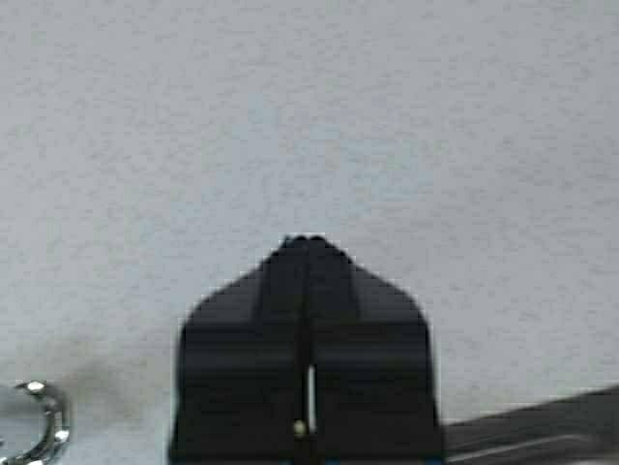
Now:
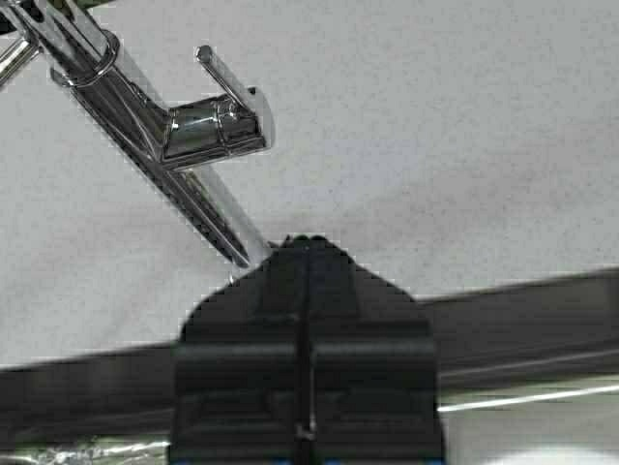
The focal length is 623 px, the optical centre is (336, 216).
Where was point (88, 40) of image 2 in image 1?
out of view
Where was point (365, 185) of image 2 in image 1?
[149, 295]
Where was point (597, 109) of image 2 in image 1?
[442, 171]
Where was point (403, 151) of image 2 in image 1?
[199, 241]
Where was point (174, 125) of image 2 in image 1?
out of view
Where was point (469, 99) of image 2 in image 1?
[283, 160]
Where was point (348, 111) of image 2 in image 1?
[127, 183]
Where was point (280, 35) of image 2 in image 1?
[37, 67]
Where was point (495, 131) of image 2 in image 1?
[317, 207]
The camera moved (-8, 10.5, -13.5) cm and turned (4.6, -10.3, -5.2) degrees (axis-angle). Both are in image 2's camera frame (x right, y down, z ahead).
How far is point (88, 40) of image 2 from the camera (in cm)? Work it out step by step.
In image 1: out of view, so can't triangulate
Depth by eye: about 31.2 cm
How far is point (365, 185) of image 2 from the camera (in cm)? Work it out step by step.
In image 1: (149, 295)
Lens distortion: small
Corrected for the turn = (149, 295) rotated by (-4.6, 10.3, 5.2) degrees = (256, 331)
Parallax in y = 331 - 185 = 146 px
Pixels from centre = 331 - 216 = 115 px
Depth = (focal length * move down - pixels from centre * move ahead) / parallax = (623 * 10.5 - 115 * (-13.5)) / 146 = (6541.5 - (-1552.5)) / 146 = 8094 / 146 = 55.4 cm
